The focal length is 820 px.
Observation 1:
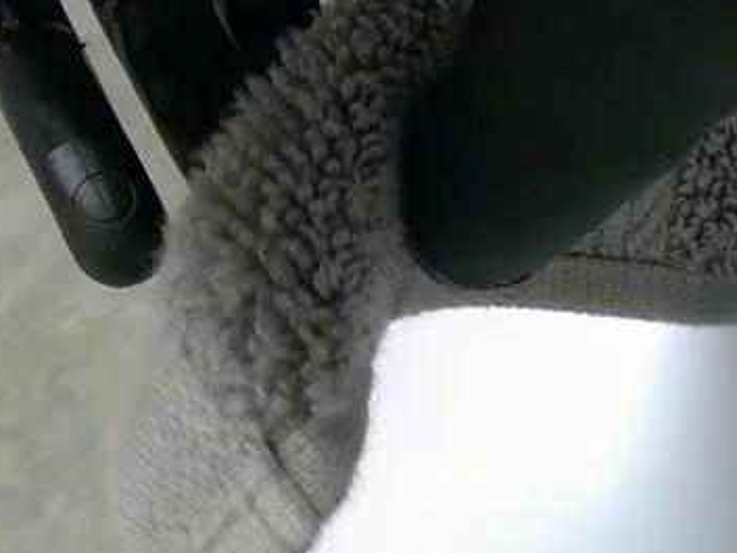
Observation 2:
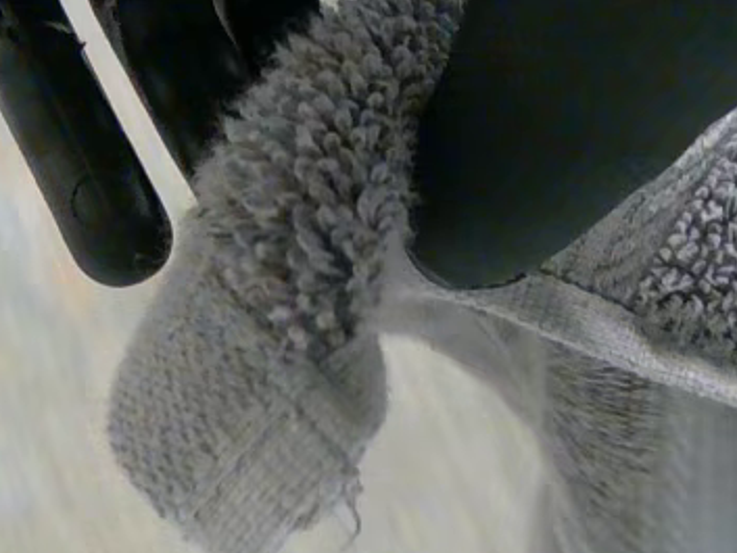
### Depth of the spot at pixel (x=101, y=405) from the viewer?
About 21.2 inches.

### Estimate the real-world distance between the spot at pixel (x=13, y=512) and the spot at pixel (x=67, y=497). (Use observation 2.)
About 1.4 inches.

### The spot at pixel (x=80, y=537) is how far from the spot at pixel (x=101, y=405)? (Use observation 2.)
About 3.4 inches.

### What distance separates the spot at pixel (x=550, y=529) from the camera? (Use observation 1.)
About 15.5 inches.

